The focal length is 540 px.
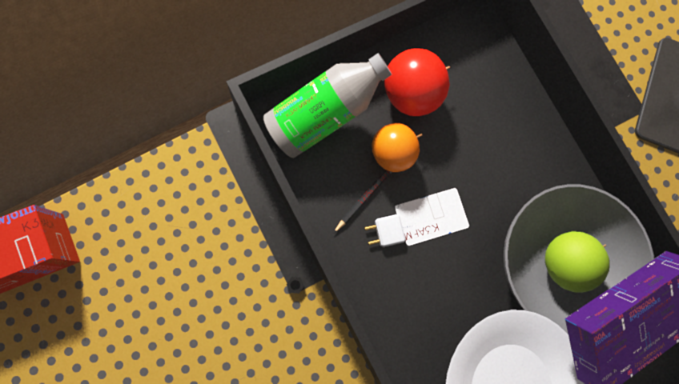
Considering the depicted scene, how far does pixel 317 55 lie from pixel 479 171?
260 millimetres

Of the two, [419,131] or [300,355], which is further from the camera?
[419,131]

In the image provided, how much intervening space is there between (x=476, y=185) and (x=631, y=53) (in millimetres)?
308

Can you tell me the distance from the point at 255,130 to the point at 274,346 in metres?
0.263

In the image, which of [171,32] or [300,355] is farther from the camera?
[171,32]

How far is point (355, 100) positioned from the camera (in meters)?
0.622

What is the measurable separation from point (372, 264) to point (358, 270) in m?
0.020

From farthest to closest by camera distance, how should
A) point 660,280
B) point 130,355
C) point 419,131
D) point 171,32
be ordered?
point 171,32 → point 419,131 → point 130,355 → point 660,280

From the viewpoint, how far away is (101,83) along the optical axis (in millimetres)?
1147

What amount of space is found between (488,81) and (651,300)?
0.339 metres

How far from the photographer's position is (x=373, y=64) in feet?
2.049

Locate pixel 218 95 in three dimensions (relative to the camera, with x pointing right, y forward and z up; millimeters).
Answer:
(-343, 1529, 273)

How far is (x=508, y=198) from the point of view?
0.714m

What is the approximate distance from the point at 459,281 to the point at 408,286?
6.6 centimetres

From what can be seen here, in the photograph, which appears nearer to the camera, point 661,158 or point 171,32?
point 661,158

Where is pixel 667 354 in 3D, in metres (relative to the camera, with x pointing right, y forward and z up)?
(0.422, 0.695, -0.209)

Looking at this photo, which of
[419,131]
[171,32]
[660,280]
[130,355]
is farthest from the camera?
[171,32]

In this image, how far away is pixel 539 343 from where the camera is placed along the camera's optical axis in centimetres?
62.7

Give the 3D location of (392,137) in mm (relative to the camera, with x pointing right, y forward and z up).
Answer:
(64, 649, 66)

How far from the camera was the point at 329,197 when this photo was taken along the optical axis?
0.694 m

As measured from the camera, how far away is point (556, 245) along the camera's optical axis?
0.654 metres

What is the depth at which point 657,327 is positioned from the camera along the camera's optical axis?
595 millimetres

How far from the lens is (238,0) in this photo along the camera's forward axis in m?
1.128
